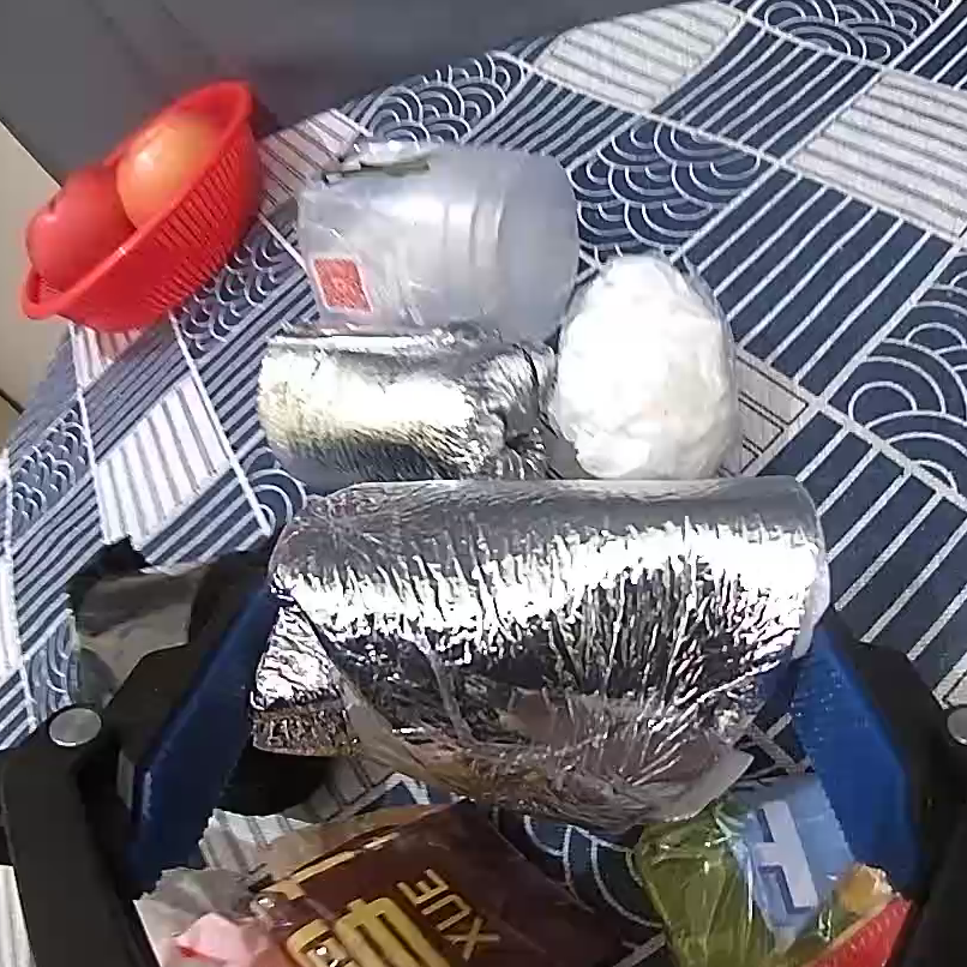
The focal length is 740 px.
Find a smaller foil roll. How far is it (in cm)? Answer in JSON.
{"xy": [384, 412], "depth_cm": 18.7}
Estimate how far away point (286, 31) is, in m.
0.370
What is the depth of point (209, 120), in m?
0.357
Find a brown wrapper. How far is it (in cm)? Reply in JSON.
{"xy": [408, 940], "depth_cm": 10.9}
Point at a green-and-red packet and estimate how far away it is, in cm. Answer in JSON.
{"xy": [768, 928], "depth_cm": 10.4}
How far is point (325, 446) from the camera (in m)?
0.200
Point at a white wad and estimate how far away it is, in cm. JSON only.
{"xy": [648, 376], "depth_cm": 16.5}
